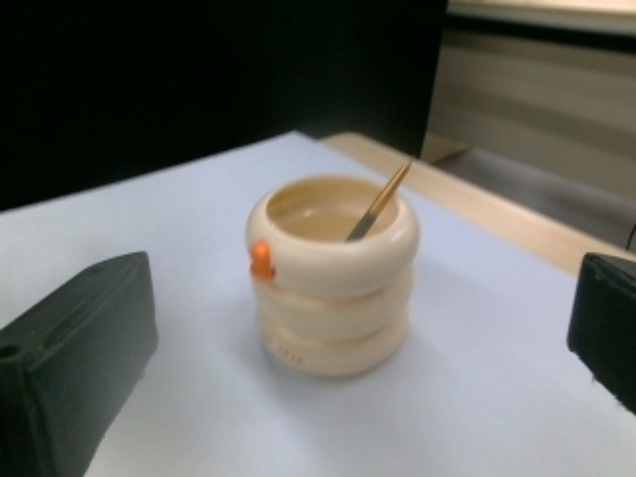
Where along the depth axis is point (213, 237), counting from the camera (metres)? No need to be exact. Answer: 0.41 m
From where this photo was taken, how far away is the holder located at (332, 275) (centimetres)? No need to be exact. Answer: 22 cm
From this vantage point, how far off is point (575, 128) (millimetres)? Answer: 1298 mm
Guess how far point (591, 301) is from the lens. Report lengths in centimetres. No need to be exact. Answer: 8 cm
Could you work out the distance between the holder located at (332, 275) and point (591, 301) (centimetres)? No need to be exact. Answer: 14 cm
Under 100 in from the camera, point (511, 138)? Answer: yes
